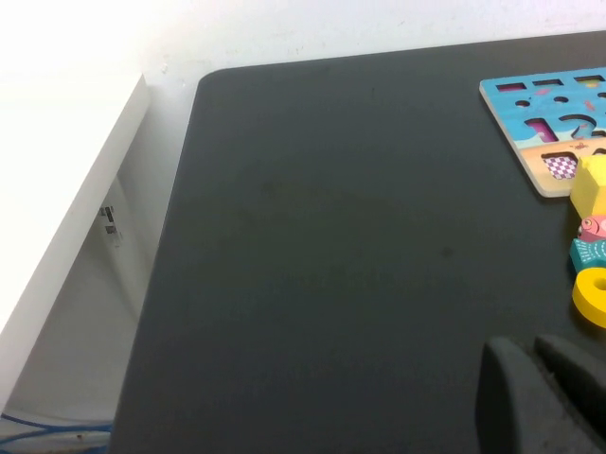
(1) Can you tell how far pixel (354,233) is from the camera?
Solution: 400 mm
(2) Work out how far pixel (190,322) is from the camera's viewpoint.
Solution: 345 mm
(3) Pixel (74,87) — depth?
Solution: 609 mm
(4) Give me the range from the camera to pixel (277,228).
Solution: 410 mm
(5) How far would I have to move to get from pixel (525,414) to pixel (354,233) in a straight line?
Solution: 317 mm
